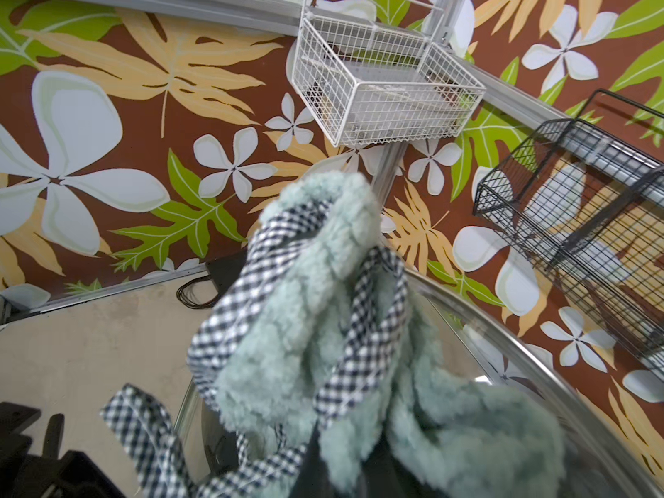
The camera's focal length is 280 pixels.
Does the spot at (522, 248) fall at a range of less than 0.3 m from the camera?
no
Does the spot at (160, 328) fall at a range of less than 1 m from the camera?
yes
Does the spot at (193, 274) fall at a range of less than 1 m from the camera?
yes
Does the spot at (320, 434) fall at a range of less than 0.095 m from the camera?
yes
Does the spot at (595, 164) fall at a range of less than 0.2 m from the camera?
no
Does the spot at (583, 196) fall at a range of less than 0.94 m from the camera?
yes
